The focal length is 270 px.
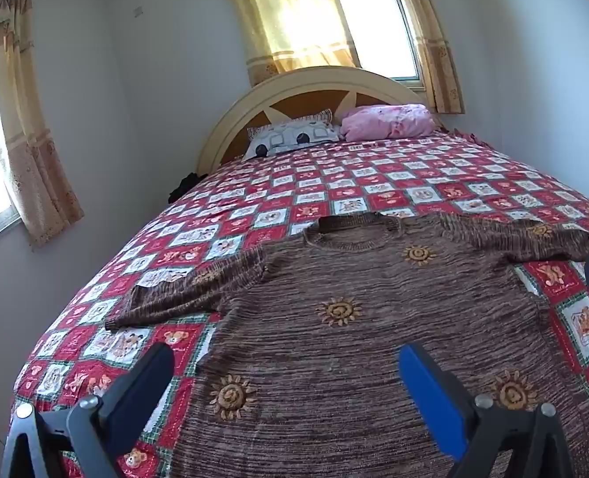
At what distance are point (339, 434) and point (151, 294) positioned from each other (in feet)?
1.38

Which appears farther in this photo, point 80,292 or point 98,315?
point 80,292

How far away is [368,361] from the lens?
9.66 inches

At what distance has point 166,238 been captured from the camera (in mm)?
729

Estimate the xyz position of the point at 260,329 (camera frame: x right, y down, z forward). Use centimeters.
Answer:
(-4.1, 11.2, 32.0)

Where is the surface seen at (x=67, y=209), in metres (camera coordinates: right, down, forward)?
(-1.278, -0.208, 1.126)

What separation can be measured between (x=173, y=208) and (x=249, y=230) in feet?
2.08

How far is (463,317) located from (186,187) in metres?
1.94

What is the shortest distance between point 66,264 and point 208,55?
1756mm

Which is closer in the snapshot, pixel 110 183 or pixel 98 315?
pixel 98 315

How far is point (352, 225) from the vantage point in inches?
20.65

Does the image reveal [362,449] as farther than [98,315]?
No

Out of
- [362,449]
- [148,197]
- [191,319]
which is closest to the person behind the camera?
[362,449]

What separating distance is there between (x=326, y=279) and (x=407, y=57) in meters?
2.10

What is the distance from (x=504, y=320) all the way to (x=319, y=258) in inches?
11.75

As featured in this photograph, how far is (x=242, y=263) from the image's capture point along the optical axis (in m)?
0.47

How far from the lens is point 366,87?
1.65 meters

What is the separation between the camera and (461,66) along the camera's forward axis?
4.872 feet

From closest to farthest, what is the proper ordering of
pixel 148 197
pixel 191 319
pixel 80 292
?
pixel 191 319, pixel 80 292, pixel 148 197

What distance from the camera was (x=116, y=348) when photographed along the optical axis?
336 mm

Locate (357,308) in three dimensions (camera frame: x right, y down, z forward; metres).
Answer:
(0.077, 0.084, 0.317)

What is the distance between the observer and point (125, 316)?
380mm

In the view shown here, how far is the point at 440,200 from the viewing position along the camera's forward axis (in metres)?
0.57
